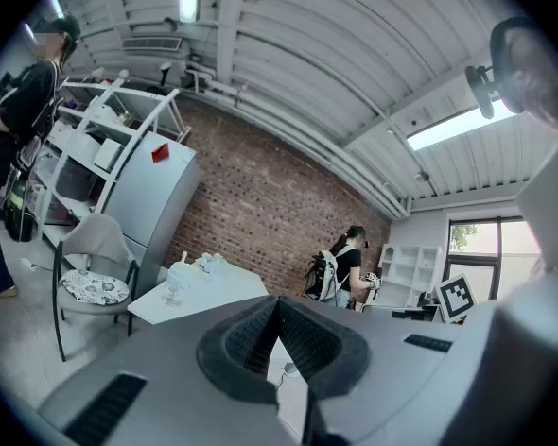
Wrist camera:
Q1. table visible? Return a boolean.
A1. true

